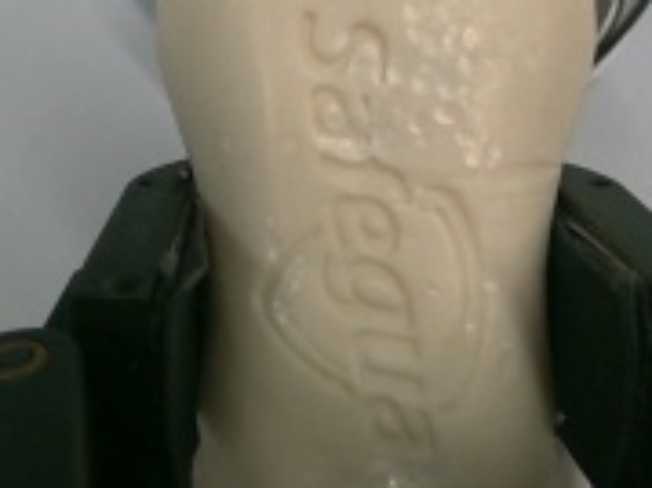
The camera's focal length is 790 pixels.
### How far from the camera would you say pixel <493, 176> is (centimeters)? A rough figure will do.
8

### How far away does pixel <304, 227> sit from the point where this was shot (centimeters)? A rough figure will do.
8

### What's the camera depth reading for the Safeguard soap bar near <376, 289> (centimeters)? A rough figure will do.
8

### Give the depth of pixel <610, 260> relative to the camera. Answer in centimeters. A rough figure will do.
8

### Along the viewing direction, how far away is pixel <173, 438> (centimeters)? A rough figure will do.
7

### Calculate the distance from the Safeguard soap bar near <376, 289> to pixel <81, 16>. Answer in centimeters. A rough figure will do.
15

### checking depth order, pixel <245, 52> or pixel <81, 16> nearer the camera?
pixel <245, 52>

